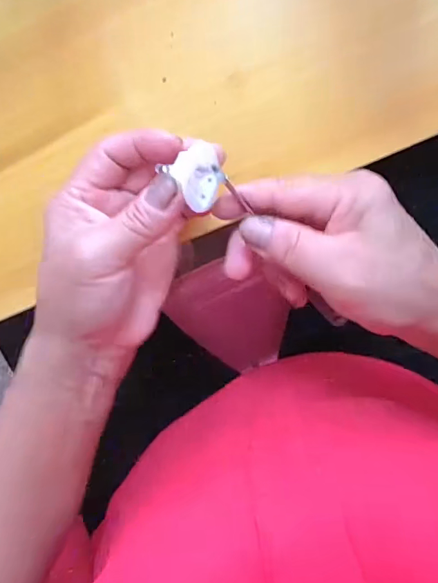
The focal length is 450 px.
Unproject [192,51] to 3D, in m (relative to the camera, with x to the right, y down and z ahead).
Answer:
(-0.017, -0.155, 0.271)

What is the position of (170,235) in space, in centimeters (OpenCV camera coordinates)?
(-2.8, -3.3, 25.6)

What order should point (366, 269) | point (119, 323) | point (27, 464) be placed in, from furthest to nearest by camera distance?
point (27, 464) > point (119, 323) > point (366, 269)

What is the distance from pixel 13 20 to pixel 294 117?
7.79 inches

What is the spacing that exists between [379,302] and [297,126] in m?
0.137

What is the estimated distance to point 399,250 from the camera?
0.199 meters

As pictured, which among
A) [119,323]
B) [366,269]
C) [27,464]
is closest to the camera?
[366,269]

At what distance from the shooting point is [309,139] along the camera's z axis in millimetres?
281

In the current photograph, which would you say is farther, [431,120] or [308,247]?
[431,120]

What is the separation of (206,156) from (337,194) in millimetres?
66

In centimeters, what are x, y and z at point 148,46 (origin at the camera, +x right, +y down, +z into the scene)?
(-4.6, -16.0, 27.2)

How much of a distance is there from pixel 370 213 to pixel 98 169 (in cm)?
13.4

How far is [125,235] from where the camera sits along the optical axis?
202 millimetres

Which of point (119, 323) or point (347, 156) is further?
point (347, 156)

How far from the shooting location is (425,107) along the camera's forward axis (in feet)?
0.874

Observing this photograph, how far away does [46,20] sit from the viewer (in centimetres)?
27.4

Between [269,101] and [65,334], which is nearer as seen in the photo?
[65,334]

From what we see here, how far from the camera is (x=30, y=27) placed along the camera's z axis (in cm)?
27.5

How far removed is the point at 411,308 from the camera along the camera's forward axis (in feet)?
0.665

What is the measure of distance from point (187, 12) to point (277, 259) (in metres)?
0.175

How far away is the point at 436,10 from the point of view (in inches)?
10.08

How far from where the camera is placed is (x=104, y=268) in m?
0.202

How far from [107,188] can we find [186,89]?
97 mm
